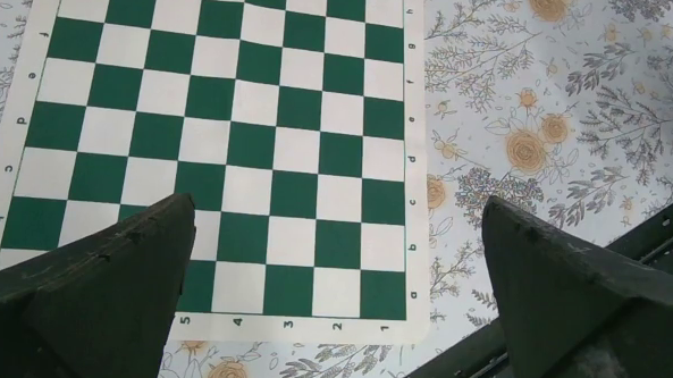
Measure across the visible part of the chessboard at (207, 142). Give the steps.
True size ≈ 33.3 cm
Endpoints: (6, 105), (423, 183)
Apparent size = √((423 - 6)² + (183 - 105)²) = 424 px
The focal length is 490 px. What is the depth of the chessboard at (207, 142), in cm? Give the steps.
Distance = focal length × true size / apparent size = 490 × 33.3 / 424 = 38.5 cm
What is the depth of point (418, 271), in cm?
39.3
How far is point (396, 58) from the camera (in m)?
0.448
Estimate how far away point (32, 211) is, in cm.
34.7
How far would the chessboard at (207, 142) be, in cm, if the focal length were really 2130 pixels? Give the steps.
Distance = focal length × true size / apparent size = 2130 × 33.3 / 424 = 167.3 cm
